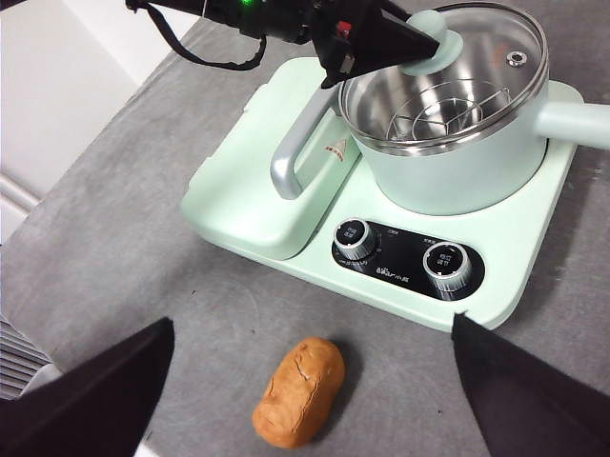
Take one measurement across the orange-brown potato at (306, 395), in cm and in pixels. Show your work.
True size: about 5.7 cm
Edge pixels: (272, 377), (331, 409)
Size in pixels = sqrt((331 - 272)^2 + (409 - 377)^2) = 67 px
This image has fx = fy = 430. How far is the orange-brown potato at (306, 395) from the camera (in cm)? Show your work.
Depth = focal length * true size / size in pixels = 430 * 5.7 / 67 = 36.6 cm
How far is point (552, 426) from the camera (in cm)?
7.9
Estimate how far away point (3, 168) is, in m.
1.408
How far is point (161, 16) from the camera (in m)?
0.311
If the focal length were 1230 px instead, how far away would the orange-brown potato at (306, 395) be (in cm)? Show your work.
Depth = focal length * true size / size in pixels = 1230 * 5.7 / 67 = 104.6 cm
